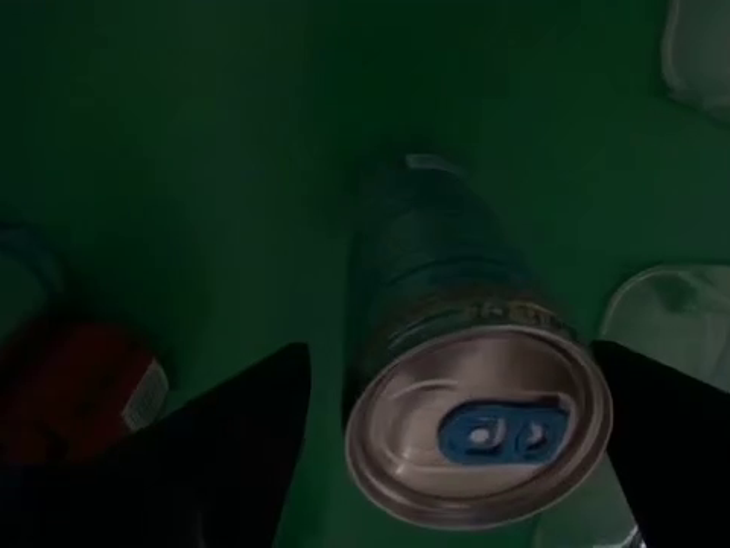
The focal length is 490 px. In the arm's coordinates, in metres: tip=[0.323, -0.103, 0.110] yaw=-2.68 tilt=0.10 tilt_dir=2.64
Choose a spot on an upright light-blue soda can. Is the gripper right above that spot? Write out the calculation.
Upright light-blue soda can: at (470, 379)
Spot straight below the gripper: (436, 360)
Gap right in the picture ~ 0.004 m
Gap up in the picture ~ 0.009 m, ignoring height (the point only appears below the landing spot because of the viewpoint)
Picture right, in the arm's axes = (cos(yaw), sin(yaw)) = (cos(-2.68), sin(-2.68)) = (-0.895, -0.445)
Picture up, in the arm's axes = (-sin(yaw), cos(yaw)) = (0.445, -0.895)
Move = gap right * picture right + gap up * picture up = 0.004 * (-0.895, -0.445) + 0.009 * (0.445, -0.895) = (0.000, -0.010) m
Target = tip + move = (0.323, -0.103) + (0.000, -0.010) = (0.323, -0.113) m
Distance to move = sqrt(0.000**2 + (-0.010)**2) = 0.010 m
Lined up (within 0.02 m)? 0.010 < 0.02, so yes
